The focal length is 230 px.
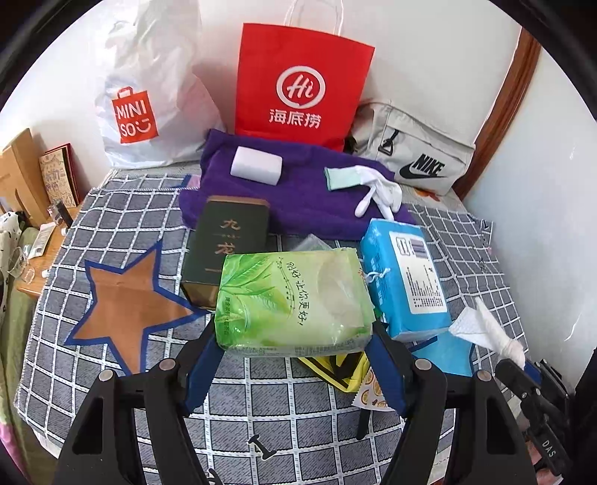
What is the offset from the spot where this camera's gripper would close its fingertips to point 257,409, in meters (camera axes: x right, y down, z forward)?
(-0.036, 0.113, 0.059)

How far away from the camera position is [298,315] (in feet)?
0.339

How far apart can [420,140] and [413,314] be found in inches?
15.54

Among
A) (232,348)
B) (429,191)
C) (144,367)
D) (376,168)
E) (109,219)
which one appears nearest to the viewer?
(232,348)

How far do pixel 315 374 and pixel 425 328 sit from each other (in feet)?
0.425

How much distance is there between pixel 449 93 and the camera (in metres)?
0.393

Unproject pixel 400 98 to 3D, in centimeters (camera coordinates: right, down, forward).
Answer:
(26.9, -40.7, 43.0)

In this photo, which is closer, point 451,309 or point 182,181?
point 451,309

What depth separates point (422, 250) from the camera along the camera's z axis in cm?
27.9

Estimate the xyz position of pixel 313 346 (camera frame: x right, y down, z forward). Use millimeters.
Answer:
(9, 40, 99)

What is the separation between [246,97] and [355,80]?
7.90 inches

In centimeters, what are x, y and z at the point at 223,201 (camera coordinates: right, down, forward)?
(-8.4, -6.8, 25.5)

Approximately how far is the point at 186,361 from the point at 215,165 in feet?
1.109

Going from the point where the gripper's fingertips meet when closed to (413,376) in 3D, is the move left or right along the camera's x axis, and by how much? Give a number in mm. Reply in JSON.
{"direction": "right", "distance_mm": 44}

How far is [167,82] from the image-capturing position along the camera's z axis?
0.218 metres

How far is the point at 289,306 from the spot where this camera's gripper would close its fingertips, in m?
0.028

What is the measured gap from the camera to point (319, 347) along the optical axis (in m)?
0.100

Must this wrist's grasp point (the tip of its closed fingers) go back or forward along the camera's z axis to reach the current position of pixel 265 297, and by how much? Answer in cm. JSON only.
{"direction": "back", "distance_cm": 2.3}

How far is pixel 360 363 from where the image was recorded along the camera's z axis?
0.208 m

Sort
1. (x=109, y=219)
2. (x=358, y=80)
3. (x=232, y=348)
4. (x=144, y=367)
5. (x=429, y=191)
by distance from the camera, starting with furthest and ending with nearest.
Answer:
(x=429, y=191), (x=358, y=80), (x=109, y=219), (x=144, y=367), (x=232, y=348)

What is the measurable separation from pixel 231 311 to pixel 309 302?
3.7 cm

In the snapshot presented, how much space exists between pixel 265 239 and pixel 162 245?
0.504 ft

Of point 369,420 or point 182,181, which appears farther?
point 182,181

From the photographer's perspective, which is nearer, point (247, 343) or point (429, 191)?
point (247, 343)

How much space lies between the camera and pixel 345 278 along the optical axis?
0.113 metres

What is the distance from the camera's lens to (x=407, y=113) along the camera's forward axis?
366 mm

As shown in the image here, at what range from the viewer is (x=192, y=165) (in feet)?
1.237
